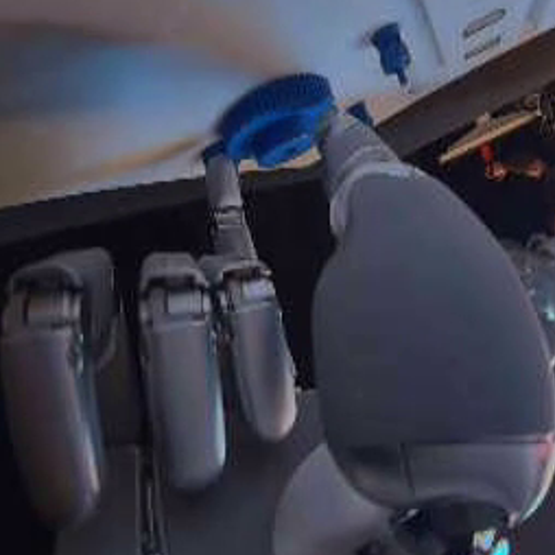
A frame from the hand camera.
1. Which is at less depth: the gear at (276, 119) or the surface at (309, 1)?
The surface at (309, 1), I think.
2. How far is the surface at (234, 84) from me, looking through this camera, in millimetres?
The surface at (234, 84) sits about 106 mm away.
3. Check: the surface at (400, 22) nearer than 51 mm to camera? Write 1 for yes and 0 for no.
0
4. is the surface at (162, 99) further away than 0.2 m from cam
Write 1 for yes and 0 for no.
0
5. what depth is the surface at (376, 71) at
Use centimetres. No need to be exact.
That's 14 cm.
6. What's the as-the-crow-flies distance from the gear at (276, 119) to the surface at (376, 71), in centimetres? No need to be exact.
Around 7 cm.
